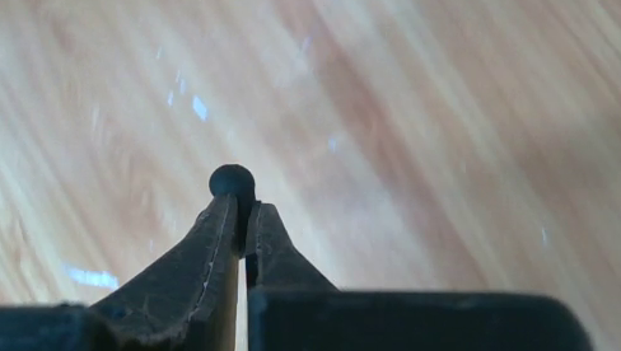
Input: Compare the depth of the point at x=318, y=155 and the point at x=45, y=87; which is closer to the camera? Tell me briefly.
Output: The point at x=318, y=155 is closer.
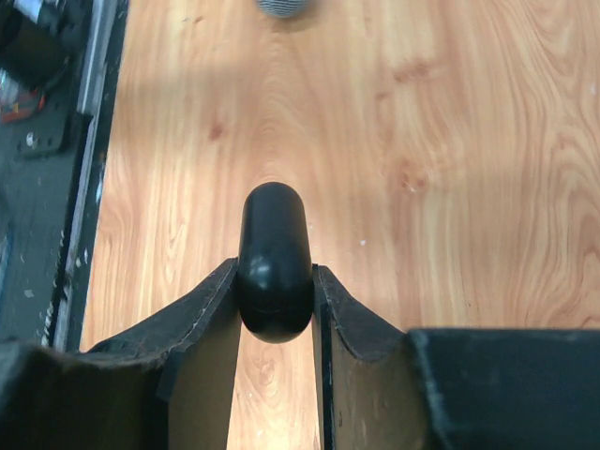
Input: Compare the depth of the point at x=493, y=212 and the point at x=160, y=96; which is closer to the camera? Tell me briefly.
Output: The point at x=493, y=212 is closer.
